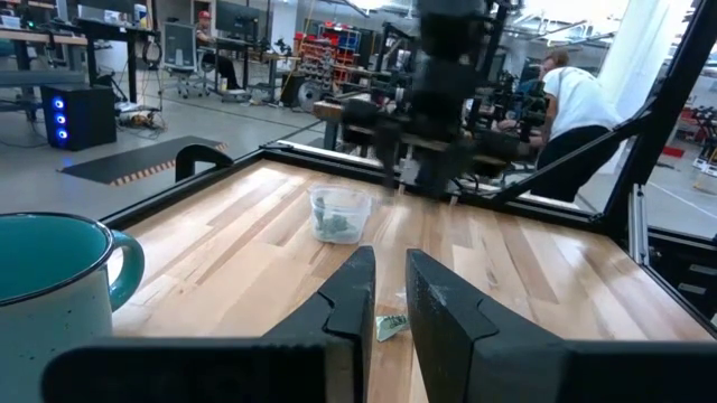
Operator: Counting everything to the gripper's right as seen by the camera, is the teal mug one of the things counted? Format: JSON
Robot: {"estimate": "no"}
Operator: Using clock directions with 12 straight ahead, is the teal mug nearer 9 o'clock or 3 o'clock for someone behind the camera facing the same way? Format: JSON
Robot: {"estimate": "9 o'clock"}
